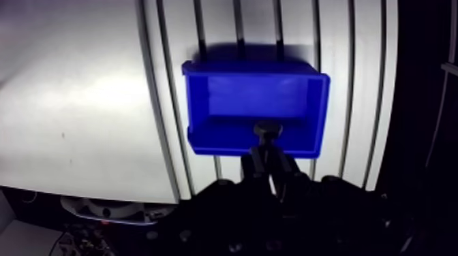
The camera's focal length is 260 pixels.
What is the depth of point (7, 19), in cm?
31.8
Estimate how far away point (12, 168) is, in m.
0.473
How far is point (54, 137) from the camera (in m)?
0.411
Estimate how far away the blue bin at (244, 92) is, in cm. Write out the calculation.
Real size ≈ 17.0 cm
Edges: (187, 106), (326, 111)
Apparent size = √((326 - 187)² + (111 - 106)²) = 139 px
Distance = focal length · real size / apparent size = 260 · 17.0 / 139 = 31.8 cm
